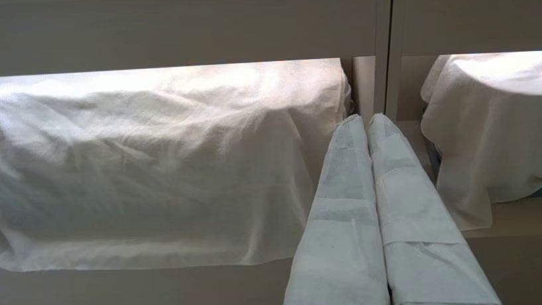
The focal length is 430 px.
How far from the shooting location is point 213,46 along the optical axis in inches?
19.85

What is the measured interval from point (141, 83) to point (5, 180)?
291mm

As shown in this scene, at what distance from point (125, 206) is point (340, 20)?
0.544 m

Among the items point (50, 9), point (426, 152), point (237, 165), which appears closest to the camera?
point (50, 9)

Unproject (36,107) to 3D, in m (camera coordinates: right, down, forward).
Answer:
(-0.416, -0.081, 0.838)

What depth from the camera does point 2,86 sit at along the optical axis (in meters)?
0.854

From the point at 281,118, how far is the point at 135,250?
1.189 ft

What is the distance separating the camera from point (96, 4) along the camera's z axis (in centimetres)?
47.8

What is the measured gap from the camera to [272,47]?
50.1cm

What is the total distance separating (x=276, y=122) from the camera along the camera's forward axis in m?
0.725

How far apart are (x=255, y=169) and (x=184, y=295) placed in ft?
1.128

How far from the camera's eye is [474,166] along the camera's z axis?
724 millimetres

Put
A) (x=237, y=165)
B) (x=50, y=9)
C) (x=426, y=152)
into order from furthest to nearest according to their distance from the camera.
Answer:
1. (x=426, y=152)
2. (x=237, y=165)
3. (x=50, y=9)

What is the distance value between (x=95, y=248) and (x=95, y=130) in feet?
0.710

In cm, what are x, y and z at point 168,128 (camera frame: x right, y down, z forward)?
(-17.3, -4.2, 77.9)

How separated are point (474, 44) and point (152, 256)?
25.09 inches

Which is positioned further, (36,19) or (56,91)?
(56,91)

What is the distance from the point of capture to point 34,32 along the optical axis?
1.663ft

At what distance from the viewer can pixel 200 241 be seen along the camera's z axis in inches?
31.70

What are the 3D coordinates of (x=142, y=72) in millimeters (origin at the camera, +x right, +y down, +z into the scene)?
(-233, -148, 838)

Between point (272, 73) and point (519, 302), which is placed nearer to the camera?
point (272, 73)

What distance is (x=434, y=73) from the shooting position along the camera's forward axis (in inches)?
30.00

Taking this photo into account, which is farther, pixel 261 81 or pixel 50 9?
pixel 261 81
